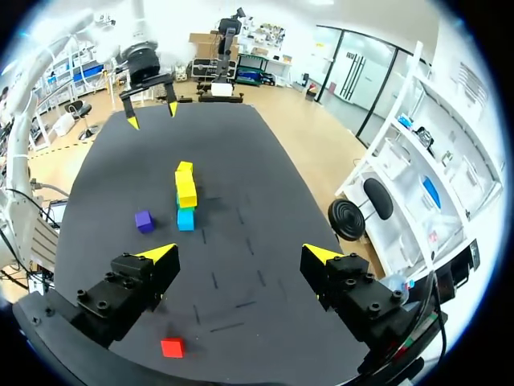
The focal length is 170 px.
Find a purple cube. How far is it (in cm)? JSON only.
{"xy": [143, 219], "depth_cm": 27.5}
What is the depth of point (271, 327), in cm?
21.8
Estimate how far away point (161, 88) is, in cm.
248.7
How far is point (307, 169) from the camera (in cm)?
176.5
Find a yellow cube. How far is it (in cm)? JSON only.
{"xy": [186, 189], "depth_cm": 27.0}
